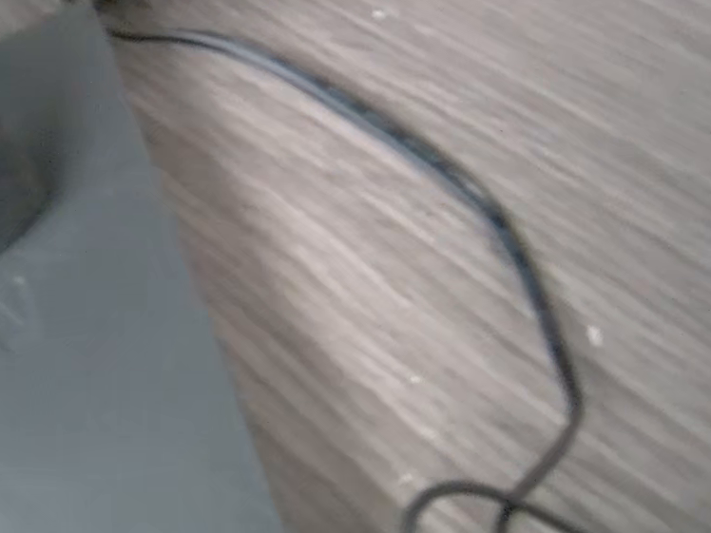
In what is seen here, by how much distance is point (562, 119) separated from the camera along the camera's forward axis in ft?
0.439

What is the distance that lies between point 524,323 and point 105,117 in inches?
2.96

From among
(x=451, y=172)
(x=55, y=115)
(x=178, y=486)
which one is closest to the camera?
(x=178, y=486)

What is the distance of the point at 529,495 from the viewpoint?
4.18 inches

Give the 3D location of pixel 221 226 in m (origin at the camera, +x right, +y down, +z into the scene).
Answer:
(-0.026, -0.007, 0.122)

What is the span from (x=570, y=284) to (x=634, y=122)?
0.100 feet

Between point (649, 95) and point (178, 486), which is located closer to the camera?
point (178, 486)

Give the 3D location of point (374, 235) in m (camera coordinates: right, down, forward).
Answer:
(0.002, -0.005, 0.123)

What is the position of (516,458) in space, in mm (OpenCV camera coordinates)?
(23, 28, 108)

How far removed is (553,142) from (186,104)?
6.7cm

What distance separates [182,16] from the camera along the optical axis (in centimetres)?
14.2

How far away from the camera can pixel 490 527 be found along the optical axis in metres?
0.104

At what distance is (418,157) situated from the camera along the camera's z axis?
5.05 inches

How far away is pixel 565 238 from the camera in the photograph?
0.407 ft

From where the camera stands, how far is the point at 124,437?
0.081 metres

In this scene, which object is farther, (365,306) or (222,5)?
(222,5)

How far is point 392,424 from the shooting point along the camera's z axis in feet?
0.358

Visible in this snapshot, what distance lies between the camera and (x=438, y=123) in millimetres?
133

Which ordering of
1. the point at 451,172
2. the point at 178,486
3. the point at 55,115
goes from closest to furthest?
the point at 178,486 < the point at 55,115 < the point at 451,172

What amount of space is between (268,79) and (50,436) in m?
0.082

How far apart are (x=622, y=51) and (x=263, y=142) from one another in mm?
63

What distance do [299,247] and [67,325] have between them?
0.047m

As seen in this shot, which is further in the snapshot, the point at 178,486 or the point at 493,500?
the point at 493,500
